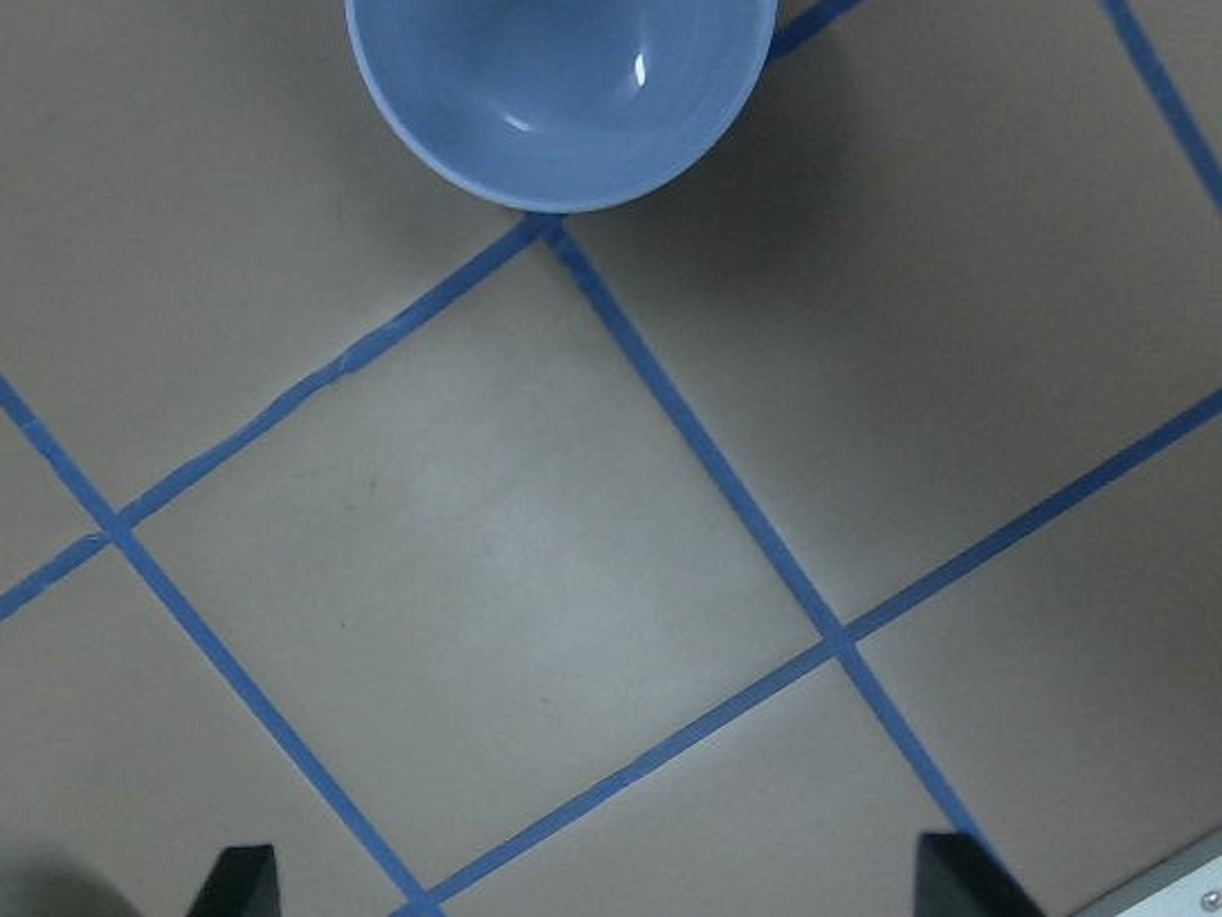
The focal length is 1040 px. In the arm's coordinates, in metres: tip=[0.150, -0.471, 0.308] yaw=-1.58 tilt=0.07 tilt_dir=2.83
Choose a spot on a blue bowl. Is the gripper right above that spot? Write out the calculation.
Blue bowl: pixel (560, 77)
Going straight down, the gripper lands at: (555, 490)
Offset right in the image ≈ 0.003 m
Offset up in the image ≈ 0.174 m
Image right, in the arm's axes = (cos(yaw), sin(yaw)) = (cos(-1.58), sin(-1.58)) = (-0.009, -1.000)
Image up, in the arm's axes = (-sin(yaw), cos(yaw)) = (1.000, -0.009)
Move = offset right × image right + offset up × image up = 0.003 × (-0.009, -1.000) + 0.174 × (1.000, -0.009) = (0.174, -0.005) m
New position = tip + move = (0.150, -0.471) + (0.174, -0.005) = (0.324, -0.476) m
Distance to move = √(0.174² + (-0.005)²) = 0.174 m
Lined up (within 0.02 m)? 0.174 ≥ 0.02, so no
